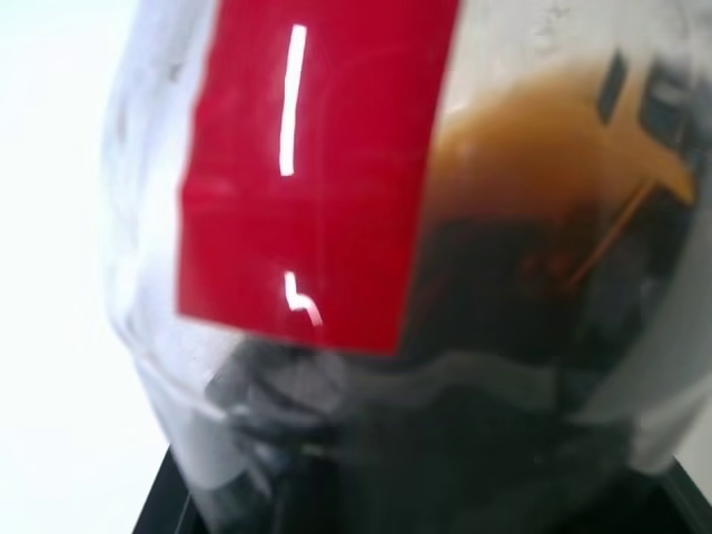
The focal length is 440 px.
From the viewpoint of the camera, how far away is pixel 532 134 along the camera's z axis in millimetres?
163

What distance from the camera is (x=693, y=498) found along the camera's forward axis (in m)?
0.06

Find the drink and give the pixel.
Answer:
(523, 289)

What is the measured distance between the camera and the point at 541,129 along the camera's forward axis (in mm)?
164

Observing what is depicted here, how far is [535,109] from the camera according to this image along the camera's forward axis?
166 mm
